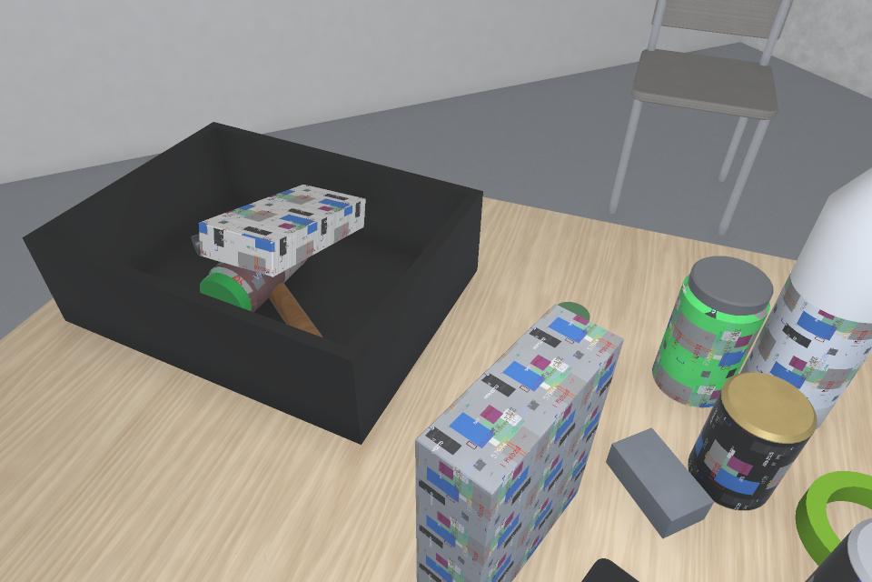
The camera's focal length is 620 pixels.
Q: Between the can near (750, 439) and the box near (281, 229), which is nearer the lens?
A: The can is closer to the camera.
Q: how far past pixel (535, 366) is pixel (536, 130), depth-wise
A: 2.343 m, approximately.
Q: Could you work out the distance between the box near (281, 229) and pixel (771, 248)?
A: Straight line: 1.983 m.
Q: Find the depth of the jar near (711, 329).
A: 0.576 m.
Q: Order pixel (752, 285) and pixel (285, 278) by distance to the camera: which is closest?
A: I'd say pixel (752, 285).
